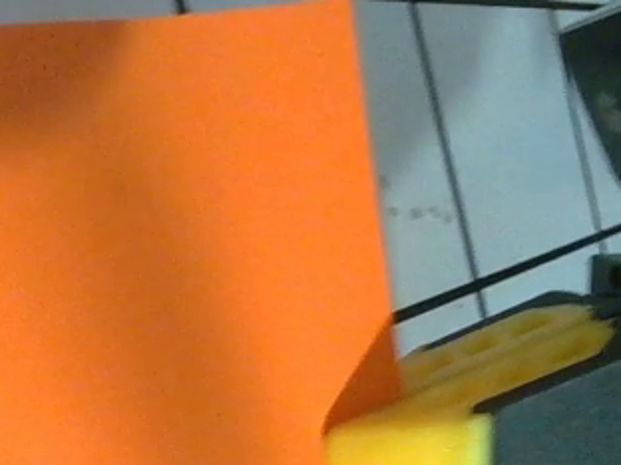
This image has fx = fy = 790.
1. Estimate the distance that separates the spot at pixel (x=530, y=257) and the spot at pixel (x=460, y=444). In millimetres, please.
175
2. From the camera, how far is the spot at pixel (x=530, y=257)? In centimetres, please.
30.3
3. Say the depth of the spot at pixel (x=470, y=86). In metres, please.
0.293
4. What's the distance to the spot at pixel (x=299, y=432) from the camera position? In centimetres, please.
16.6
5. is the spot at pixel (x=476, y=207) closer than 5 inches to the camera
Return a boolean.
False
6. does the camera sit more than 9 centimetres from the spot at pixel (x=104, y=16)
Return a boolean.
True
